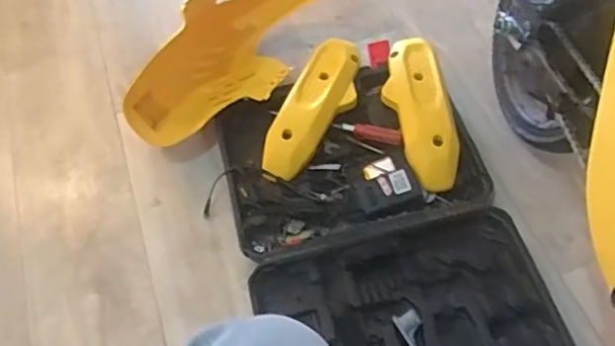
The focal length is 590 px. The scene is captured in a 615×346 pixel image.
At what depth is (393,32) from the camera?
3.973ft

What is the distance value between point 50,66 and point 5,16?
213 mm

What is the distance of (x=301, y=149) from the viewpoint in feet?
3.244

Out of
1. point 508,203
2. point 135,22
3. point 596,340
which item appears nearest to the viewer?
point 596,340

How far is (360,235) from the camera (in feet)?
3.056

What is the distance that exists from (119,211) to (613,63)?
782 millimetres

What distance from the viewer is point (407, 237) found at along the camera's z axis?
916 mm

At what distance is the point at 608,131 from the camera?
65.5 cm

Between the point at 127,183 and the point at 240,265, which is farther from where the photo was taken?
the point at 127,183

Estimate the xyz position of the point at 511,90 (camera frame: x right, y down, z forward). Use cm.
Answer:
(35.6, -14.4, 103.1)

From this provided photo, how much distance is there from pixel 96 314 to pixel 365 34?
74.0 cm

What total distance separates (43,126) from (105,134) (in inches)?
4.91

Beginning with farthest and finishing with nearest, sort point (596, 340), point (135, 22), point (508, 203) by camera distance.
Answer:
point (135, 22), point (508, 203), point (596, 340)

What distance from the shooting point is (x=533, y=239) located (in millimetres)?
939

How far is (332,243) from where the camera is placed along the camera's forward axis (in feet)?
3.057

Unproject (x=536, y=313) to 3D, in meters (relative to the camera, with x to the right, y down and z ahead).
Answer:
(0.325, 0.200, 0.839)

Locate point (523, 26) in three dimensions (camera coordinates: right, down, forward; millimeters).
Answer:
(310, -211, 849)

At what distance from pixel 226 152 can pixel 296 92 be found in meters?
0.173

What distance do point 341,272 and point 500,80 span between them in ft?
1.519

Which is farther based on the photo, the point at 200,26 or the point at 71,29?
the point at 71,29

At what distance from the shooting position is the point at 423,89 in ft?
3.278

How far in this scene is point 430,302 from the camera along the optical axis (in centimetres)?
85.7

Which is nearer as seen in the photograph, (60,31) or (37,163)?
(37,163)
